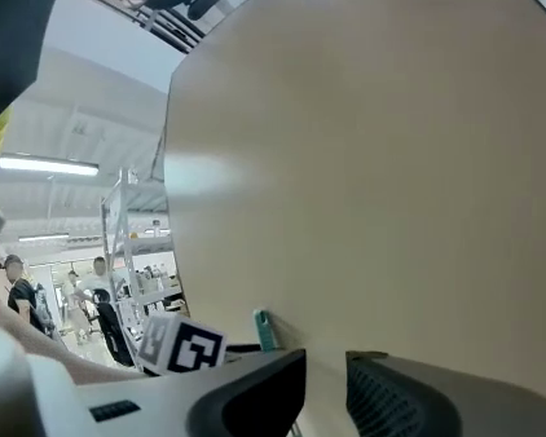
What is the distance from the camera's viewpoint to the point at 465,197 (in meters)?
0.129

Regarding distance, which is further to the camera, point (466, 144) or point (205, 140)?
point (205, 140)

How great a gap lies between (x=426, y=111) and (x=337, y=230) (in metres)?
0.168

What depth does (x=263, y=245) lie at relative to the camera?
0.976 feet

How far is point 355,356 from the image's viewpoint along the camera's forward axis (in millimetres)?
78

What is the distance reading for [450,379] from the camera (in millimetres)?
36

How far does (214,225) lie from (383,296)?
322mm

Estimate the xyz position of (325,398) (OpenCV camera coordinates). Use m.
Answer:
(0.066, 0.282, 0.218)

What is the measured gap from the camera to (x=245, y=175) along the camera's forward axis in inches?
12.93

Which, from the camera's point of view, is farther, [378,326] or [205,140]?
[205,140]

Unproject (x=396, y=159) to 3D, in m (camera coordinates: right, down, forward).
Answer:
(0.125, -0.067, 0.177)

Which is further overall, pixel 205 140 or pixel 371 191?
pixel 205 140

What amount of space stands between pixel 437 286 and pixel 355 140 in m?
0.187

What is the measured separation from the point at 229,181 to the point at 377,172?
248 mm

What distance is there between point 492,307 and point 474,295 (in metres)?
0.025

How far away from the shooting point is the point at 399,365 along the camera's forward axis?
0.058 meters

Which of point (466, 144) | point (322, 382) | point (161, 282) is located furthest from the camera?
point (161, 282)

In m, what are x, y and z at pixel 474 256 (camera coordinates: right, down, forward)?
(0.187, 0.029, 0.119)

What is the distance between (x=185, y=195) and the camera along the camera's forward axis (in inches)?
18.58

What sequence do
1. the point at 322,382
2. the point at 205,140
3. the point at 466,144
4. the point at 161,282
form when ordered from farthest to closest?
the point at 161,282
the point at 205,140
the point at 322,382
the point at 466,144

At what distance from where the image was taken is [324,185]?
0.765 ft

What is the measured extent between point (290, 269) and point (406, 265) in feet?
0.501

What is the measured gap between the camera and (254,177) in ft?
1.030
